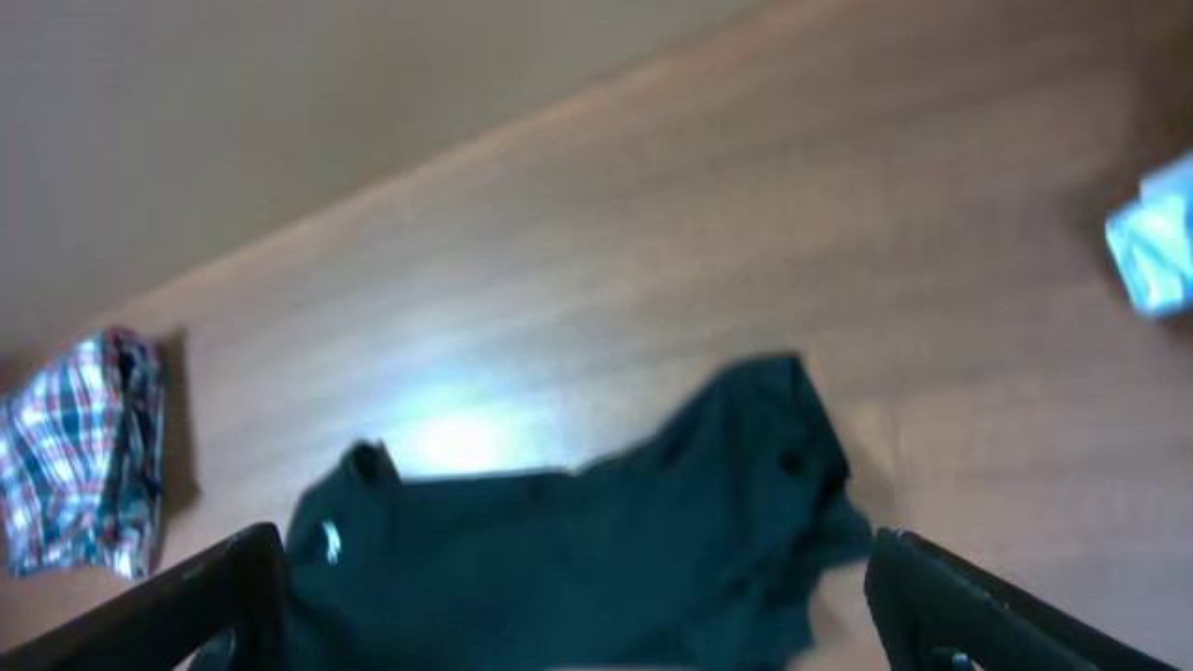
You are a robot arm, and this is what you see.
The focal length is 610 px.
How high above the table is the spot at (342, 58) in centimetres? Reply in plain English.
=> It's 13.4 centimetres up.
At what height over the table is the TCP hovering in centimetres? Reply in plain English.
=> The tips are 30.7 centimetres up.
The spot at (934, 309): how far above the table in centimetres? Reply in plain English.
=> It's 0.0 centimetres up.
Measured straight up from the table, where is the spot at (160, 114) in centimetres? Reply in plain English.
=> Its height is 16.9 centimetres.
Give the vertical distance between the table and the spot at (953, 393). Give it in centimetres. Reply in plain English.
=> It's 0.0 centimetres up.
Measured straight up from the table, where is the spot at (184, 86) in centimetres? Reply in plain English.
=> Its height is 17.8 centimetres.
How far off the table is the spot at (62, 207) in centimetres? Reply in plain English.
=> Its height is 14.6 centimetres.
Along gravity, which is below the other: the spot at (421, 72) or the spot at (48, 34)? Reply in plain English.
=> It's the spot at (421, 72).
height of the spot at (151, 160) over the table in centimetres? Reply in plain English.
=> It's 14.2 centimetres up.
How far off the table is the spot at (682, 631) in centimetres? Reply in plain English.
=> Its height is 2.0 centimetres.
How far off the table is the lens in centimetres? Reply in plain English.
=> The camera is at 39.7 centimetres.
